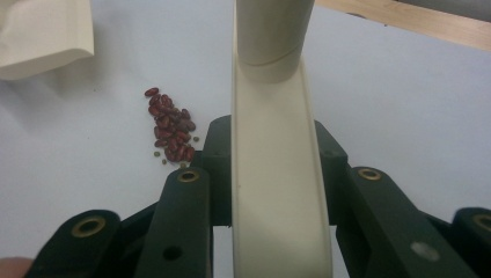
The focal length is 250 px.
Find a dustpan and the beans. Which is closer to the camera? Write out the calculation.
Dustpan: at (44, 31), depth ≈ 28.6 cm
Beans: at (170, 131), depth ≈ 24.5 cm
Compare the depths: 24.5 < 28.6
Answer: beans
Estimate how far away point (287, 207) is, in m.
0.070
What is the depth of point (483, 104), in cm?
23.6
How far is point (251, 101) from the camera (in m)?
0.085
